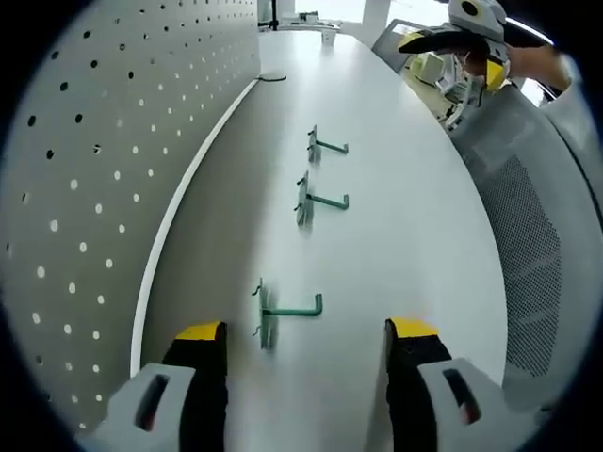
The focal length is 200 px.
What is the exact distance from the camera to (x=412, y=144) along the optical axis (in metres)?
0.22

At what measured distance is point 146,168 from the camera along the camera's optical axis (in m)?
0.11

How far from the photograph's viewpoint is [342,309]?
0.13 metres

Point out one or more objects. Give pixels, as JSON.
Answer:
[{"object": "grey mesh chair", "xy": [537, 263]}, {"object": "white pegboard", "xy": [85, 169]}]

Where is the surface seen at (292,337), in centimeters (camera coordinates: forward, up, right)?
(11.8, -7.1, -0.8)

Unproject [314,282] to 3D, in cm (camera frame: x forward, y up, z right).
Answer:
(13.6, -3.7, 0.7)

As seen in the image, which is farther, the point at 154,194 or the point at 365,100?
the point at 365,100

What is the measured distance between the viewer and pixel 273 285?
0.13 m

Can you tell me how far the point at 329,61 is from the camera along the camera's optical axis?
1.330 ft

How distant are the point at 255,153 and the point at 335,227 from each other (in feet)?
0.38

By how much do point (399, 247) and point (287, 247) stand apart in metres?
0.09

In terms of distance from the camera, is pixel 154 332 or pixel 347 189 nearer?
pixel 154 332

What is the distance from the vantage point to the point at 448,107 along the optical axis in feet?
6.65

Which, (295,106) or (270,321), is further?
(295,106)

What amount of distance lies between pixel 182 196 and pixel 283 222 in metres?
0.11

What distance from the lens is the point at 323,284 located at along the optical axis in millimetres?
136

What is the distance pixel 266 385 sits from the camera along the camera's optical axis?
0.330ft

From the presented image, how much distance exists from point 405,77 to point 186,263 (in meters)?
4.13
